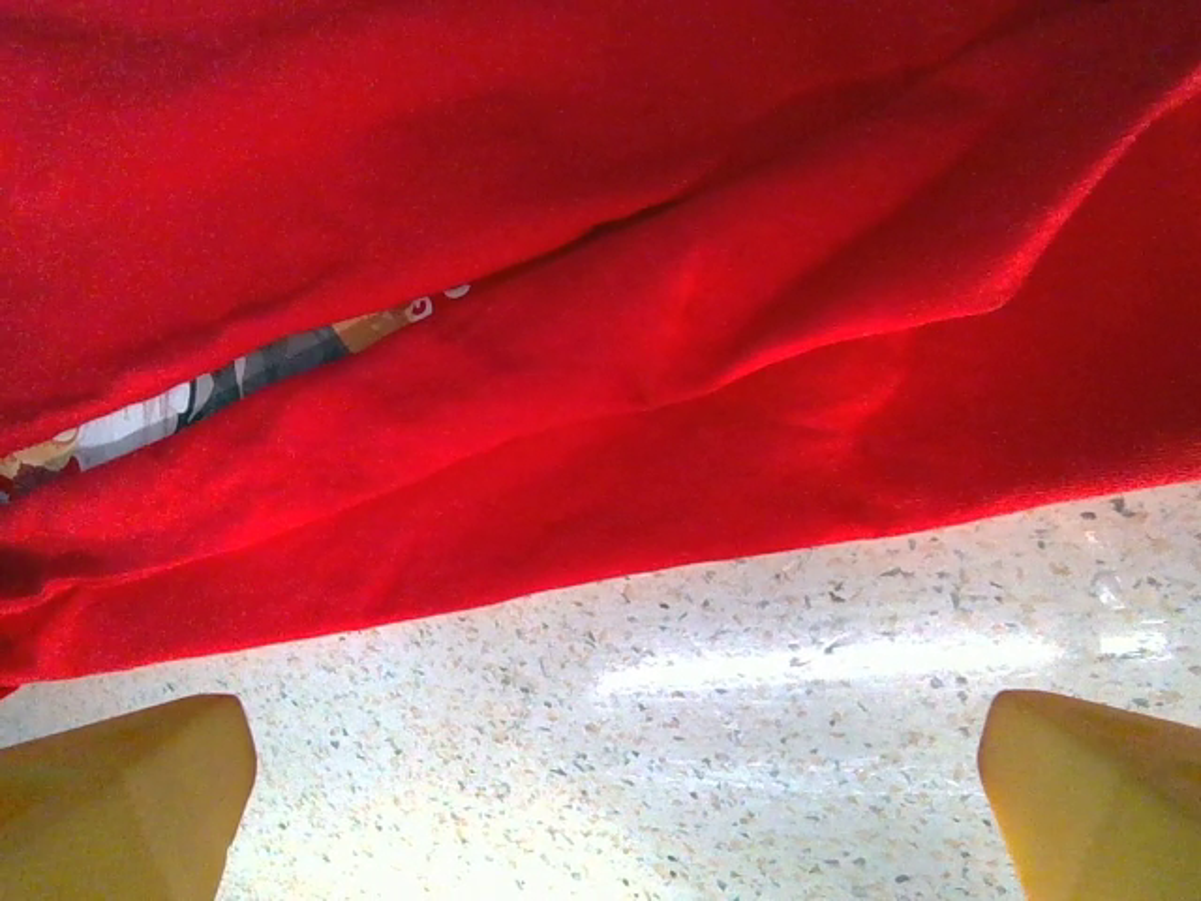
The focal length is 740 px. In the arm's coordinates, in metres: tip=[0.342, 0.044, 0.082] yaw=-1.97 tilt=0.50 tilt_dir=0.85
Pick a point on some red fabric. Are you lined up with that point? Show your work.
Red fabric: at (828, 271)
Where the gripper would land: (759, 543)
Offset right in the picture ≈ 0.009 m
Offset up in the picture ≈ 0.053 m
Picture right, in the arm's axes = (cos(yaw), sin(yaw)) = (cos(-1.97), sin(-1.97)) = (-0.389, -0.921)
Picture up, in the arm's axes = (-sin(yaw), cos(yaw)) = (0.921, -0.389)
Move = offset right × picture right + offset up × picture up = 0.009 × (-0.389, -0.921) + 0.053 × (0.921, -0.389) = (0.045, -0.029) m
Goal = tip + move = (0.342, 0.044) + (0.045, -0.029) = (0.387, 0.015) m
Length of the move = √(0.045² + (-0.029)²) = 0.054 m
Lined up (within 0.02 m)? 0.054 ≥ 0.02, so no
